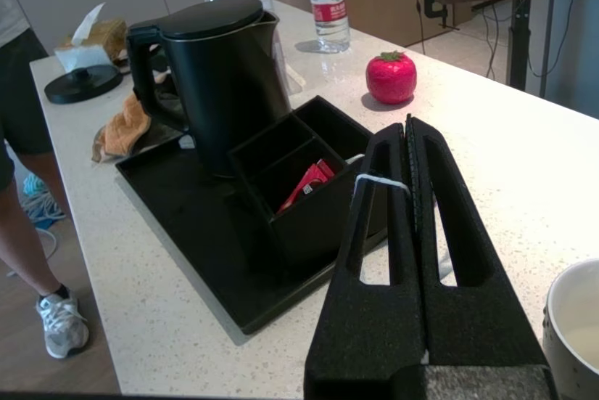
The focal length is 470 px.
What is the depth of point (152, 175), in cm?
60.7
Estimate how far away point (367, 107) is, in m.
0.712
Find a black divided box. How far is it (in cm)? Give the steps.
Position in the image: (260, 250)
Opposite edges: (181, 253), (356, 122)
Size in pixels = sqrt((356 - 181)^2 + (253 - 122)^2) = 219 px
Actual size: about 22.7 cm
Distance from the camera = focal length * actual size / size in pixels = 470 * 22.7 / 219 = 48.7 cm
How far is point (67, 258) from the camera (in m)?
1.758
